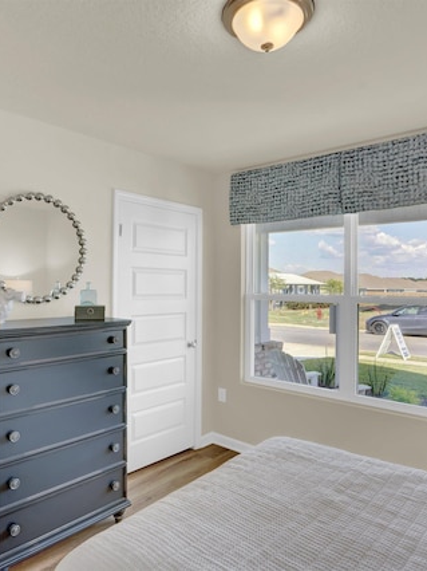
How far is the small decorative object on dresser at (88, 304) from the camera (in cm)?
249.0
